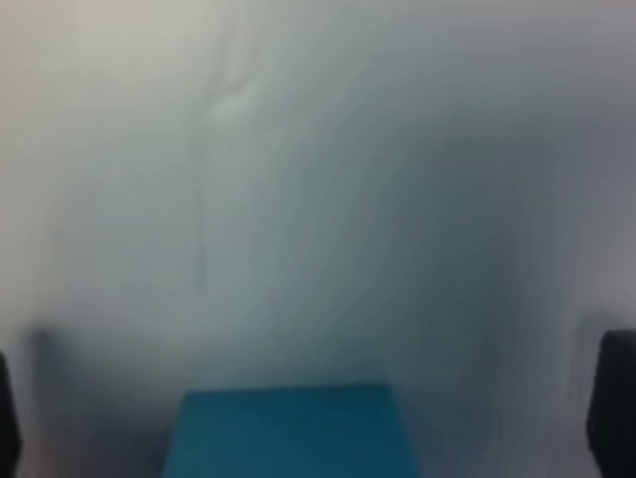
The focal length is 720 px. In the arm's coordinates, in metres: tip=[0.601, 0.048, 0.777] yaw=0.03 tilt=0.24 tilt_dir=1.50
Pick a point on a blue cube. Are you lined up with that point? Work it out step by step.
Blue cube: at (291, 431)
Going straight down, the gripper lands at: (280, 342)
Gap right in the picture: about 0.001 m
Gap up in the picture: about -0.009 m
Picture right, in the arm's axes = (cos(yaw), sin(yaw)) = (cos(0.03), sin(0.03)) = (1.000, 0.030)
Picture up, in the arm's axes = (-sin(yaw), cos(yaw)) = (-0.030, 1.000)
Move = gap right * picture right + gap up * picture up = 0.001 * (1.000, 0.030) + (-0.009) * (-0.030, 1.000) = (0.001, -0.009) m
Target = tip + move = (0.601, 0.048) + (0.001, -0.009) = (0.602, 0.039) m
Length of the move = sqrt(0.001^2 + (-0.009)^2) = 0.009 m
Lined up (within 0.02 m)? 0.009 < 0.02, so yes
